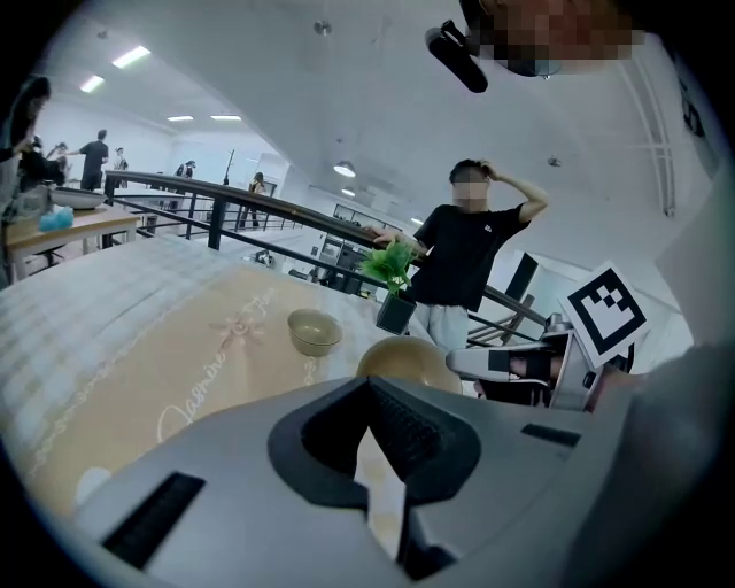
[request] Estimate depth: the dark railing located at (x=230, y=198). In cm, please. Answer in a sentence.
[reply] Relative to the camera, the dark railing located at (x=230, y=198) sits at a depth of 68.3 cm.
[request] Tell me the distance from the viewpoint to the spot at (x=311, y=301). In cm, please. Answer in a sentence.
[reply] From the lens, the spot at (x=311, y=301) is about 54.5 cm away.
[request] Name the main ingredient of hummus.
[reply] Chickpeas
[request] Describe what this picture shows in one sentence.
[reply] A wide-angle gripper view shows a table with a patterned cloth, bowls and a potted plant, with a person in a black T-shirt standing by a railing in a large bright room.
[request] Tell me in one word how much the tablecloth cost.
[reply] Unknown
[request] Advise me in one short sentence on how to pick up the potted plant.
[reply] Grip it by the dark pot rather than the leaves, and keep it upright.
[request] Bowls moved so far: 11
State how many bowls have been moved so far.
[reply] 11 bowls
